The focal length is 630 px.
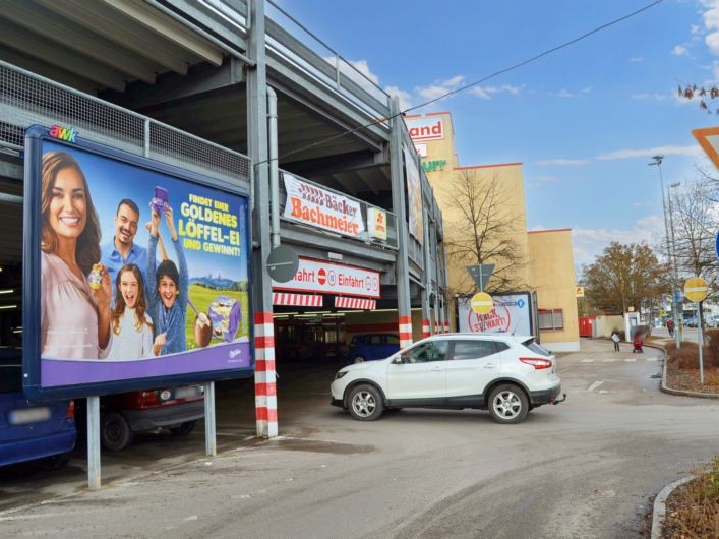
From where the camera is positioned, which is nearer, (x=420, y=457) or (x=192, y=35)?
(x=420, y=457)

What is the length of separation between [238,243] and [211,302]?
1234 millimetres

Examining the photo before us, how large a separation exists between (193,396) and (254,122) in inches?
196

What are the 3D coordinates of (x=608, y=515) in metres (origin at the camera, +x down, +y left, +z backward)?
(2.31, -2.35, -5.89)

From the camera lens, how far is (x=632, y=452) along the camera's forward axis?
8689 mm

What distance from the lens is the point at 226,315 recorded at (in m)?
10.2

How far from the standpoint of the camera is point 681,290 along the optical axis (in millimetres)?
33261

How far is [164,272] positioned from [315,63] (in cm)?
677

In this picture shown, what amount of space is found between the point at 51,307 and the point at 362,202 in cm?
921

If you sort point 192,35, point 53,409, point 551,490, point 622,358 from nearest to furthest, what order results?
point 551,490, point 53,409, point 192,35, point 622,358

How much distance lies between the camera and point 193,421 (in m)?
11.3

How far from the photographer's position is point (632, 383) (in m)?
18.3

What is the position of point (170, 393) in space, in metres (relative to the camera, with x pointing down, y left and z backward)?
(1.97, 3.01, -10.05)

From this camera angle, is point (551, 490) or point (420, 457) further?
point (420, 457)

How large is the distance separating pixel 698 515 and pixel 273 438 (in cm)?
750

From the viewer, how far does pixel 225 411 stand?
15.1m

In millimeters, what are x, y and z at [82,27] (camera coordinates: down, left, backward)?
(-4020, 4603, -10518)

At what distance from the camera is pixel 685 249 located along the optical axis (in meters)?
26.3

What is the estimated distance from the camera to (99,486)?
769 centimetres

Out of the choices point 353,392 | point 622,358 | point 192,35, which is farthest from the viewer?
point 622,358

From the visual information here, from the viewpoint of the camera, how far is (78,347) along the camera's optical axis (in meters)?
7.51

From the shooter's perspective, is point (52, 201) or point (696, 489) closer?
point (696, 489)

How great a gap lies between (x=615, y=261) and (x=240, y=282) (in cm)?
5205
